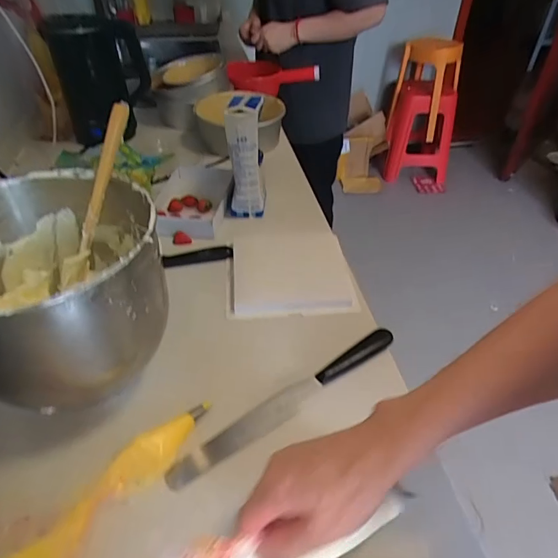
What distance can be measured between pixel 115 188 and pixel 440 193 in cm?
249.3

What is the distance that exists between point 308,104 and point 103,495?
4.109 ft

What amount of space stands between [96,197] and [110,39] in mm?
717

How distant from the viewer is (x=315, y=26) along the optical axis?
1.156m

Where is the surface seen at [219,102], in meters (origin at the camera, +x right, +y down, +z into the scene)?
(-0.145, -0.433, 1.046)

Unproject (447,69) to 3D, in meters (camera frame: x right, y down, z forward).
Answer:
(0.990, -1.226, 2.501)

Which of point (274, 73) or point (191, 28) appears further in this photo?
point (191, 28)

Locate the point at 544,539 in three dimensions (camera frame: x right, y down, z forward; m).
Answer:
(0.698, 0.684, 1.122)

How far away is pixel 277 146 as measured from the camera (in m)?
1.049

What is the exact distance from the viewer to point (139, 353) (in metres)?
0.467

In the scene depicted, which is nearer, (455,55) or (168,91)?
(168,91)

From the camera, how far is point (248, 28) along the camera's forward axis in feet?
4.040

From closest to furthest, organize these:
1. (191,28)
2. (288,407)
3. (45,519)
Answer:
1. (45,519)
2. (288,407)
3. (191,28)

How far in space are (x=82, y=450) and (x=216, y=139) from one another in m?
0.699

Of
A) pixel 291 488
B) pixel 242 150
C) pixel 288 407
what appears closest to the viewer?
pixel 291 488

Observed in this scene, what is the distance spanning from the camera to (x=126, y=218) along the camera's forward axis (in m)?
0.508

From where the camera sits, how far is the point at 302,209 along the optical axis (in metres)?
1.156

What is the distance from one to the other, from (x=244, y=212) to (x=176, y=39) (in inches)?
59.52

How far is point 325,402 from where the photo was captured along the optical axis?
503 mm

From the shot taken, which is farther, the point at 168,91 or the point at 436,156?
the point at 436,156

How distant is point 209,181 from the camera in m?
0.874

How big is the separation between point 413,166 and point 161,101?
76.86 inches

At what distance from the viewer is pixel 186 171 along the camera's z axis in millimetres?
880
